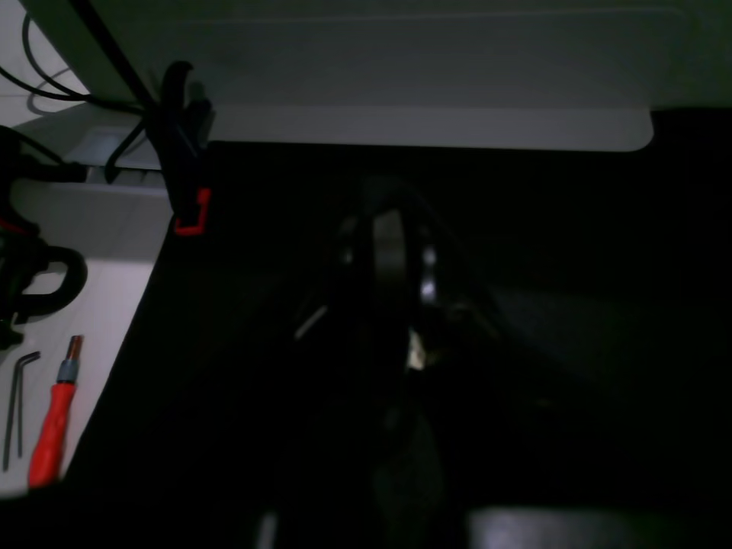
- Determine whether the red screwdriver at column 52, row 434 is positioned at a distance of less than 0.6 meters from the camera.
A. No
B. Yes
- B.
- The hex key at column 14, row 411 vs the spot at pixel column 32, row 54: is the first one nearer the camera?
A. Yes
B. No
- A.
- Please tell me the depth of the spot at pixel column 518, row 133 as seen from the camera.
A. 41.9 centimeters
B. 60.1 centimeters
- A.
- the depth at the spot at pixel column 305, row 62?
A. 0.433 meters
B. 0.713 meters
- A.
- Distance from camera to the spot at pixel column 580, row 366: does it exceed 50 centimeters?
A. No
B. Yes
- A.
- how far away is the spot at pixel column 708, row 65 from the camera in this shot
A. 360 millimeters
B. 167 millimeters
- A.
